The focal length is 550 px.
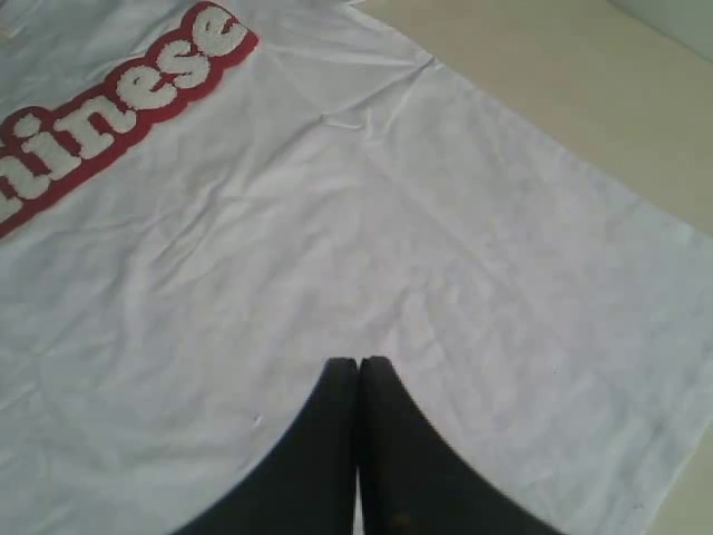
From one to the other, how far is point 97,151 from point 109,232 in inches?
2.66

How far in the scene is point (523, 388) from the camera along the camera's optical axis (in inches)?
13.10

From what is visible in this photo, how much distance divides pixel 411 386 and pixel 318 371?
57mm

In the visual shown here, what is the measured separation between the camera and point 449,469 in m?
0.075

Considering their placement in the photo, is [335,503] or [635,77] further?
[635,77]

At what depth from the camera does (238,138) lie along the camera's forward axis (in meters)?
0.405

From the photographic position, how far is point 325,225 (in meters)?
0.377

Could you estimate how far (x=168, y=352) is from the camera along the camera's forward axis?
338 mm

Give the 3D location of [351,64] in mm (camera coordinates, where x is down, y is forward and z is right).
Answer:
(-144, 438, -3)

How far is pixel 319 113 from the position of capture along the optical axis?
16.40 inches

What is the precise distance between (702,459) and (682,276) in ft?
0.373

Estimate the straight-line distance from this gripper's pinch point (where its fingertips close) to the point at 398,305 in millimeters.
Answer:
235

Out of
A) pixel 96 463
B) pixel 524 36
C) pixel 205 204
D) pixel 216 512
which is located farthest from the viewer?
pixel 524 36

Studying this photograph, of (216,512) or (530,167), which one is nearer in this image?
(216,512)

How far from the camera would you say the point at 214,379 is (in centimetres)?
33.2

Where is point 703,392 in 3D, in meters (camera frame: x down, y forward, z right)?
(0.089, 0.334, 0.210)

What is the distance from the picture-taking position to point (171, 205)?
0.380 m

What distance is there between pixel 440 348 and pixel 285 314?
0.100 metres

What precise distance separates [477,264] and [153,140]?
0.248 meters

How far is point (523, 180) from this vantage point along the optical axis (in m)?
0.395

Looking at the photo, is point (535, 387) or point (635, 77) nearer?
point (535, 387)

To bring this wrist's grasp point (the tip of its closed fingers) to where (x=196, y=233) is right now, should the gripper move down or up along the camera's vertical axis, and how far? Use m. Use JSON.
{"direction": "up", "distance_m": 0.042}

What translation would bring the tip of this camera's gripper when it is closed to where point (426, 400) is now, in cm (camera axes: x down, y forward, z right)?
(5.9, 20.9, 4.1)

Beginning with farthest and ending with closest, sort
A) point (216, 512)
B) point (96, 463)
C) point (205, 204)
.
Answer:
point (205, 204)
point (96, 463)
point (216, 512)

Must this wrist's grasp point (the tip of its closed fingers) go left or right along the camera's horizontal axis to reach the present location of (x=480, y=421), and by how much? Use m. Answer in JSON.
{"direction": "right", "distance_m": 0.072}

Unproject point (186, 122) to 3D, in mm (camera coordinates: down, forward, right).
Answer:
(-92, 410, -125)

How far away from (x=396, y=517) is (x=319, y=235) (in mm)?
313
